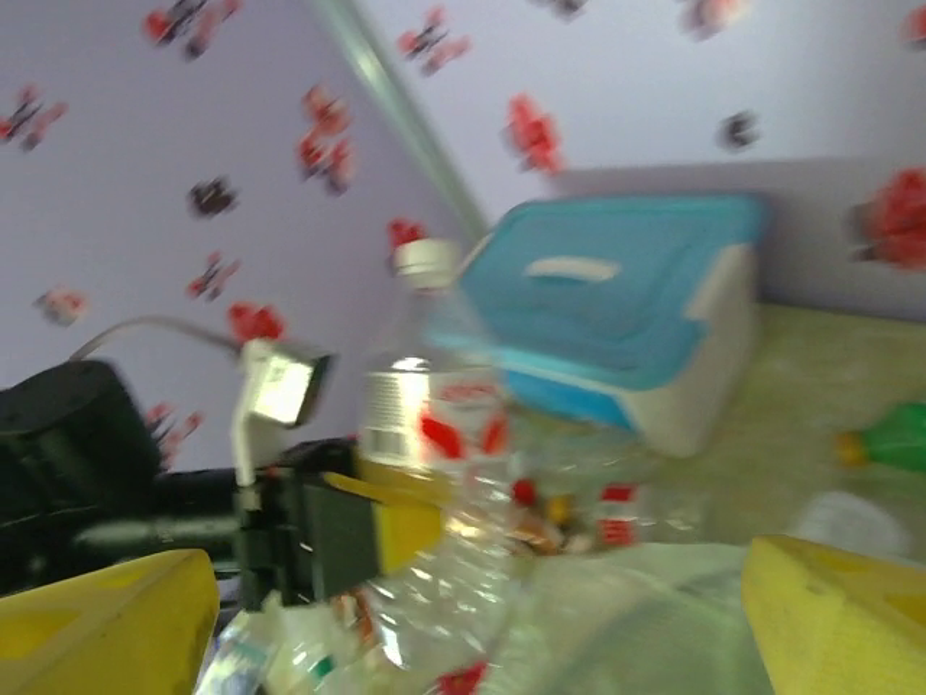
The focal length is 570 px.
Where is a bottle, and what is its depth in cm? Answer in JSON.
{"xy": [431, 426], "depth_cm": 28.3}
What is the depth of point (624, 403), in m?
0.55
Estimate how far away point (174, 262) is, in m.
0.70
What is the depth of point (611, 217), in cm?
63.2
